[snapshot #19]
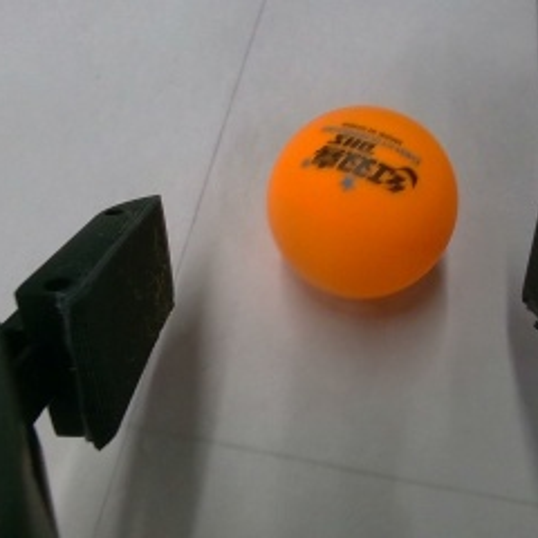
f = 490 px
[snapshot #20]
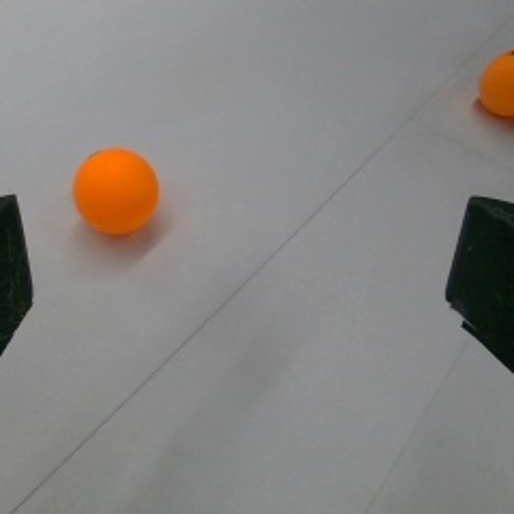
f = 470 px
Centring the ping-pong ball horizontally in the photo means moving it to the right.
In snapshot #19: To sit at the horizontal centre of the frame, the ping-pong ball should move left.
